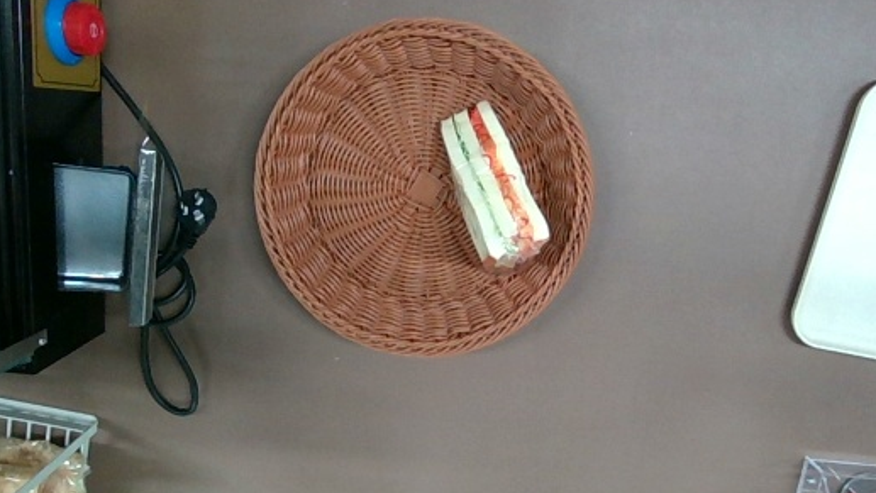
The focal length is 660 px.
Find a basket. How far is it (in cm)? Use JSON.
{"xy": [346, 207], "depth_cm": 60.4}
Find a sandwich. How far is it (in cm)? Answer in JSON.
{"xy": [493, 185], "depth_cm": 52.6}
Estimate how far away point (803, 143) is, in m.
0.613
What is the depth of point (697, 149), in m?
0.614
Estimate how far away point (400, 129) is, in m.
0.589
